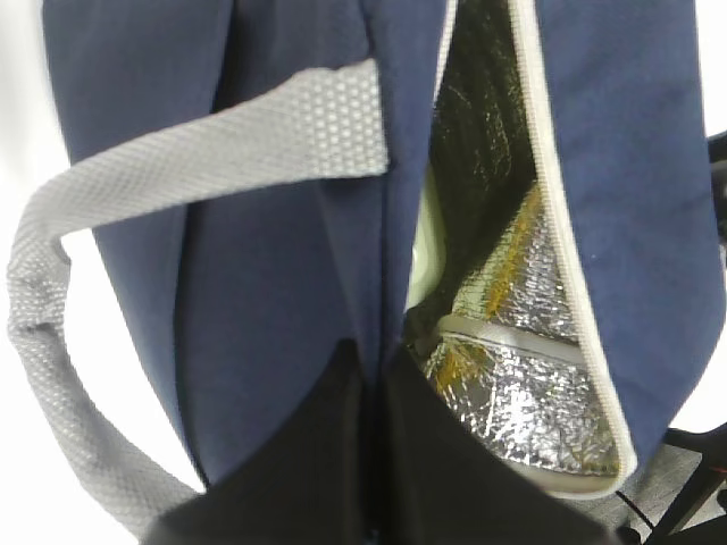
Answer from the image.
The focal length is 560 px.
### Checking: how far is the spot at (x=501, y=469) from my camera right now in inches? Format: JSON
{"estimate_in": 2.8}

### what depth is the spot at (x=27, y=459) at
(Unit: inches) Format: JSON
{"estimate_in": 9.2}

### Give me the range from the camera to the spot at (x=511, y=512). (Unit: inches) Format: JSON
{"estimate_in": 2.4}

